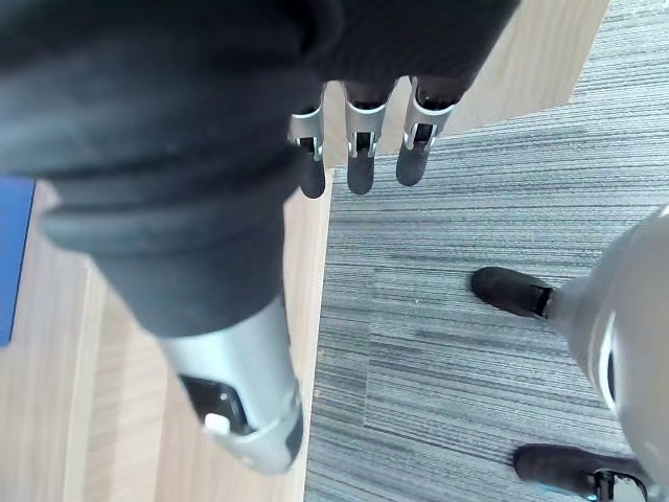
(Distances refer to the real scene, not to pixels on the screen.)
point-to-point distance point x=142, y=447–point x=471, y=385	27.6 inches.
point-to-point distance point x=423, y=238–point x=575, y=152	11.0 inches.
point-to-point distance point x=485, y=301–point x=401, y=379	8.3 inches.
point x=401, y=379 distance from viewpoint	23.9 inches.
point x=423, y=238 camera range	24.2 inches.
